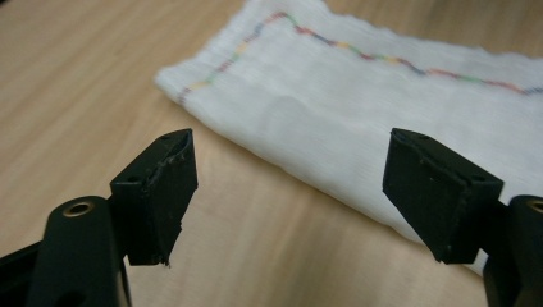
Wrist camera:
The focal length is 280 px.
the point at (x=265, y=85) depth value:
8.1 inches.
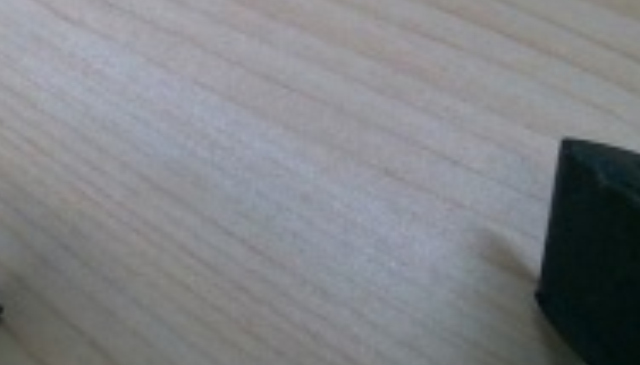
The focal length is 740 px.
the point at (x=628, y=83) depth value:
5.1 inches.
